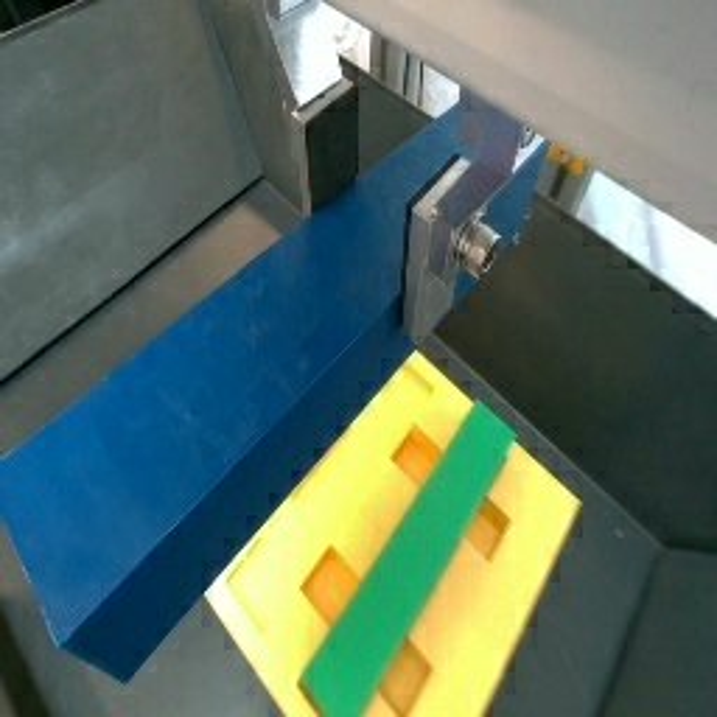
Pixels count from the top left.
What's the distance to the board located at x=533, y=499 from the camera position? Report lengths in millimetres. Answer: about 341 mm
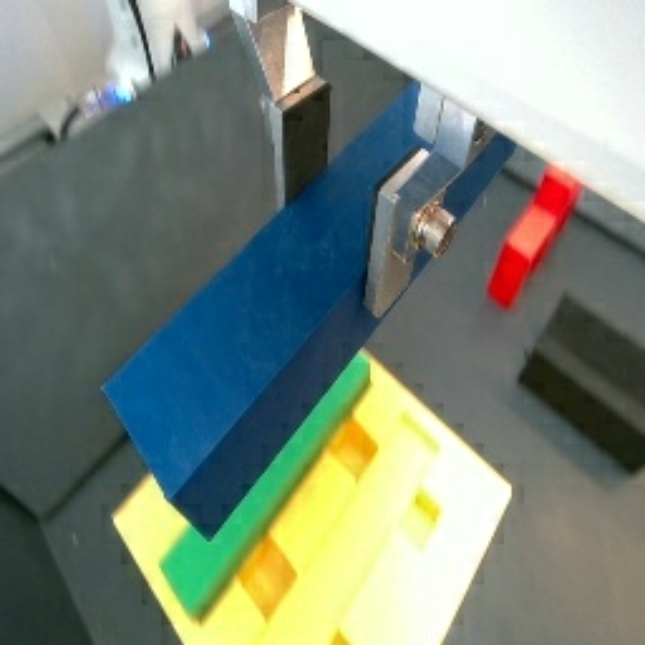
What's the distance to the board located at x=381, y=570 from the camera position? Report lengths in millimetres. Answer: about 293 mm
